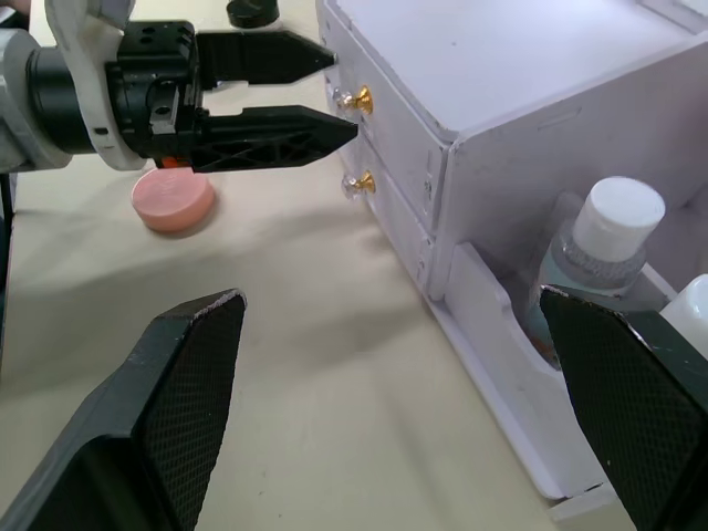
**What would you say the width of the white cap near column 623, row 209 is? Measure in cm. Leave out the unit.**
2.3

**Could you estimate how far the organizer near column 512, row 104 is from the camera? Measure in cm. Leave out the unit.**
15.0

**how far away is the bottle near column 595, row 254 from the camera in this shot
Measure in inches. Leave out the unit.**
5.8

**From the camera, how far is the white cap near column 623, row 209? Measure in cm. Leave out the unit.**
13.5

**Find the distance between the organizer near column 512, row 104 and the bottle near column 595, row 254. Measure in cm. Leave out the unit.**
5.9

